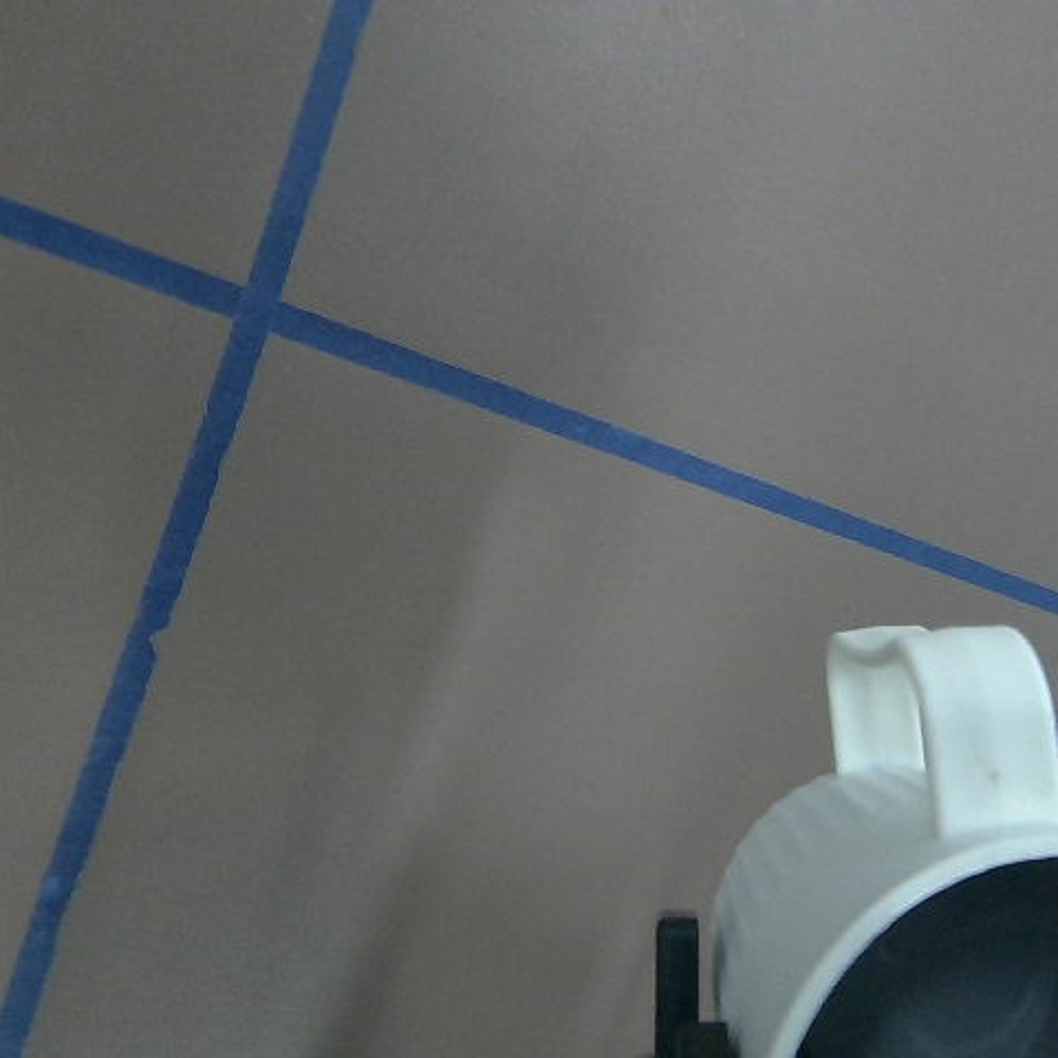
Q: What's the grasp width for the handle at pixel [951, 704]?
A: about 0.030 meters
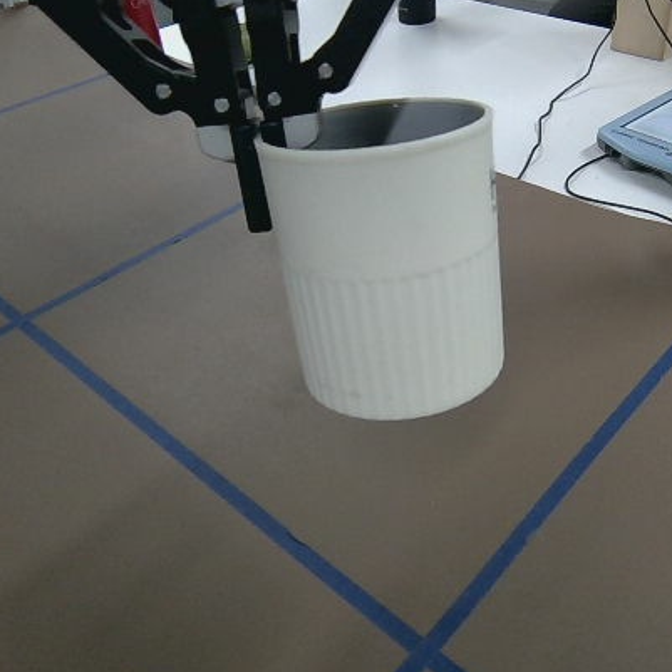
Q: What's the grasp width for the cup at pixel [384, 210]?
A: about 0.088 meters
